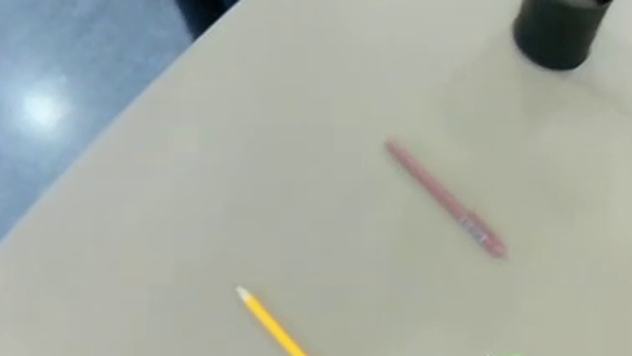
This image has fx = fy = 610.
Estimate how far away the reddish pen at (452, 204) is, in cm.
53.8
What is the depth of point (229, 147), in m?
0.55
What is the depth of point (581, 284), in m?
0.48
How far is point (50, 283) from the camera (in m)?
0.53
